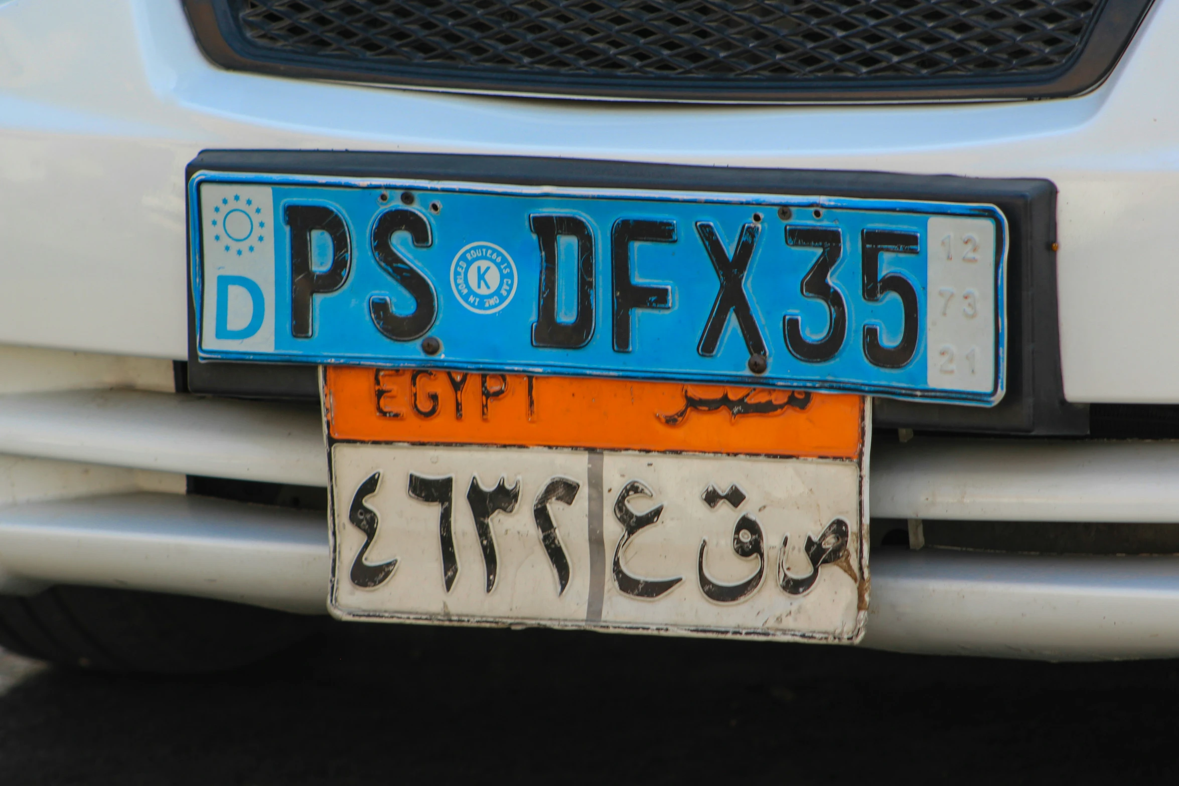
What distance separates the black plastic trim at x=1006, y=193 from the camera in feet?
4.1
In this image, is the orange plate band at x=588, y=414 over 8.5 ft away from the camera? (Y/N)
N
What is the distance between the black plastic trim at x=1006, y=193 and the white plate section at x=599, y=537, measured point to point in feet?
1.1
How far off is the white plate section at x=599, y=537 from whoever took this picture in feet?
4.4
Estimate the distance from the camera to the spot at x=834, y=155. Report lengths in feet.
4.2
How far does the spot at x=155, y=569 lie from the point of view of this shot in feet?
4.7
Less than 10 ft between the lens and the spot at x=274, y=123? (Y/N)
Y
